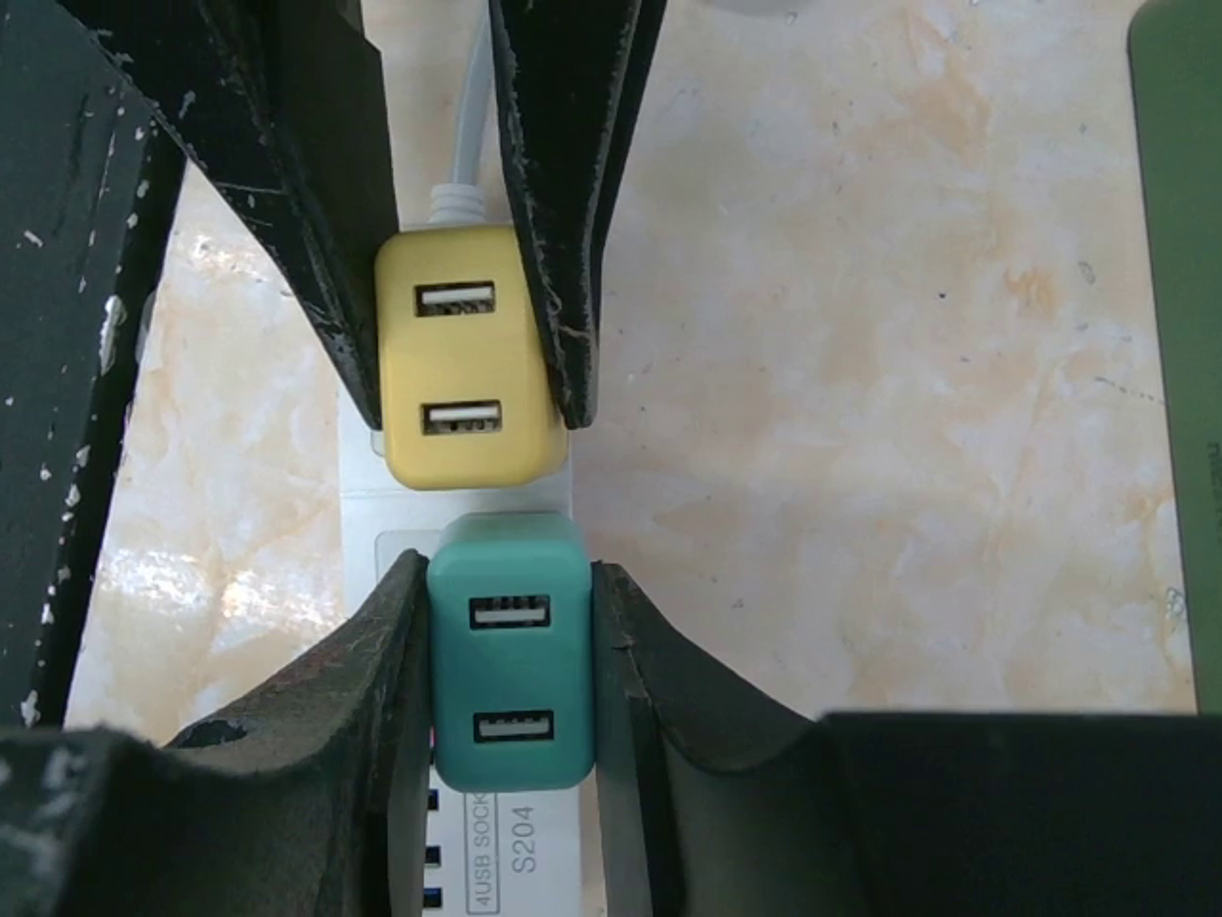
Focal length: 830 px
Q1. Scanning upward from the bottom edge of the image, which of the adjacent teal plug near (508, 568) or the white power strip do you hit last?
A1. the adjacent teal plug

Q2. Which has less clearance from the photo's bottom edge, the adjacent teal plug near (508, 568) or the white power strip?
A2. the white power strip

